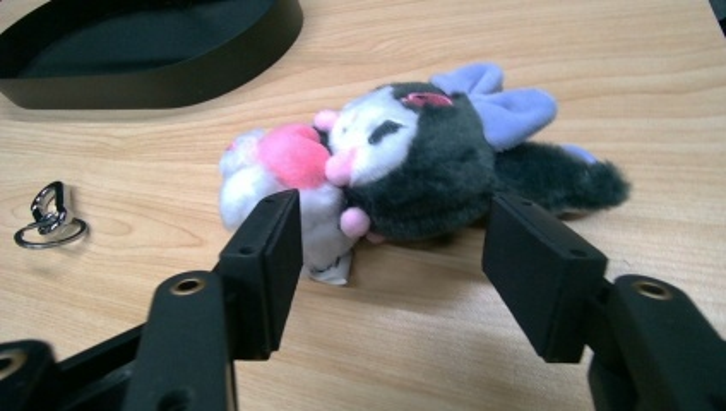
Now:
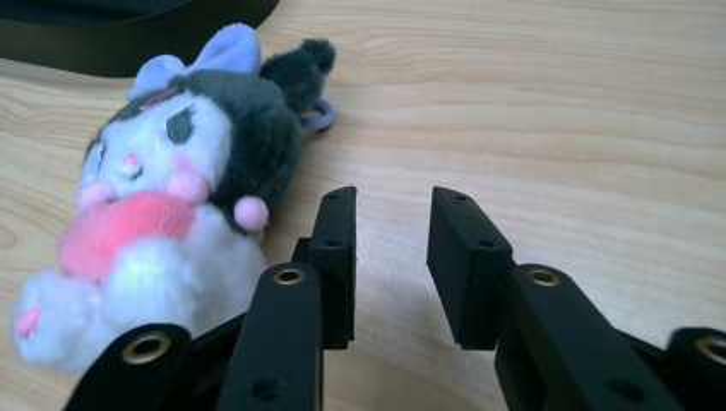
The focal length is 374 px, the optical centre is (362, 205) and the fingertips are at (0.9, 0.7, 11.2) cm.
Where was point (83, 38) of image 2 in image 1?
[160, 78]
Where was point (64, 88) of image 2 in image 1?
[144, 121]
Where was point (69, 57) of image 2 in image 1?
[148, 96]
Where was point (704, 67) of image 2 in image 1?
[664, 13]
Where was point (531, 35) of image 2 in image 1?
[512, 15]
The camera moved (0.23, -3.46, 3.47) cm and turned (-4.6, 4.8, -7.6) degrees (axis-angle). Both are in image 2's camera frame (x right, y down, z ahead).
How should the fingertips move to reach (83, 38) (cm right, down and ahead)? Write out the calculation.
In image 1: (160, 78)
Lens distortion: small
Corrected for the turn = (160, 78) rotated by (4.6, -4.8, 7.6) degrees = (132, 6)
Parallax in x = 132 − 83 = 49 px
Pixels from centre = 132 − 362 = -230 px
Depth = (focal length × move right − pixels from centre × move ahead) / parallax = (374 × 0.23 − (-230) × 3.47) / 49 = (86.02 − (-798.1)) / 49 = 884.12 / 49 = 18.0 cm
Right of the camera ≈ -13.6 cm
Down from the camera ≈ -8.1 cm
From the fingertips = (right, down, depth) − fingertips = (-13.6, -8.1, 18.0) − (0.9, 0.7, 11.2) = (-14.5, -8.8, 6.8) cm
Between the fingers? no
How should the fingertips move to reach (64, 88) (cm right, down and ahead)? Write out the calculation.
In image 1: (144, 121)
Lens distortion: small
Corrected for the turn = (144, 121) rotated by (4.6, -4.8, 7.6) degrees = (110, 50)
Parallax in x = 110 − 64 = 46 px
Pixels from centre = 110 − 362 = -252 px
Depth = (focal length × move right − pixels from centre × move ahead) / parallax = (374 × 0.23 − (-252) × 3.47) / 46 = (86.02 − (-874.44)) / 46 = 960.46 / 46 = 20.9 cm
Right of the camera ≈ -16.9 cm
Down from the camera ≈ -6.6 cm
From the fingertips = (right, down, depth) − fingertips = (-16.9, -6.6, 20.9) − (0.9, 0.7, 11.2) = (-17.8, -7.3, 9.7) cm
Between the fingers? no
